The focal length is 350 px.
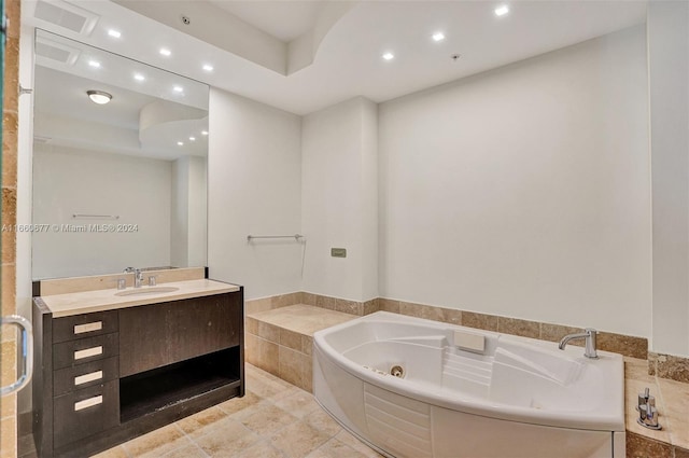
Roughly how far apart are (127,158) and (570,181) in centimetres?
312

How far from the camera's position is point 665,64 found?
1.82 m

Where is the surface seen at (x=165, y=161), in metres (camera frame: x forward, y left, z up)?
(2.77, 1.42, 0.54)

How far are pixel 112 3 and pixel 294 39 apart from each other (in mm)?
1226

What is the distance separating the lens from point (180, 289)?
2.47 metres

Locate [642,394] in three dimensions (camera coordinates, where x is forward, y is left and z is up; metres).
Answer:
(1.54, -1.32, -0.73)

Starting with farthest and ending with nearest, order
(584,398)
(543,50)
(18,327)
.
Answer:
(543,50)
(584,398)
(18,327)

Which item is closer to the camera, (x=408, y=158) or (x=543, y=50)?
(x=543, y=50)

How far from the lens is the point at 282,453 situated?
6.28 ft

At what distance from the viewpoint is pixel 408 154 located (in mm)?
3115

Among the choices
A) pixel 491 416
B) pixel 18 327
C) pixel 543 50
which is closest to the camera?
pixel 18 327

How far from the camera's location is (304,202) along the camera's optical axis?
3.70 meters

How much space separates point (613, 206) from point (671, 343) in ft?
2.69

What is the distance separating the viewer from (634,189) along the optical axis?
6.91 feet

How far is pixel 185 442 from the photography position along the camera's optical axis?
6.60 ft

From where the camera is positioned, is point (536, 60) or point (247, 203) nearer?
point (536, 60)

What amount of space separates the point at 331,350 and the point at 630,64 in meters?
2.56

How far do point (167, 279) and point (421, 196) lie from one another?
7.17 ft

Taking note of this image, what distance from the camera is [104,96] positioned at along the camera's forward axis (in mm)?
2445

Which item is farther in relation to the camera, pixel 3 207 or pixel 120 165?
pixel 120 165

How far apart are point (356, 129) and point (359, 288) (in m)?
1.45

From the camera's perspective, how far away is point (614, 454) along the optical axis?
138 centimetres

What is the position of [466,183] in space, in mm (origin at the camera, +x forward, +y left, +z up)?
(2760, -968, 358)
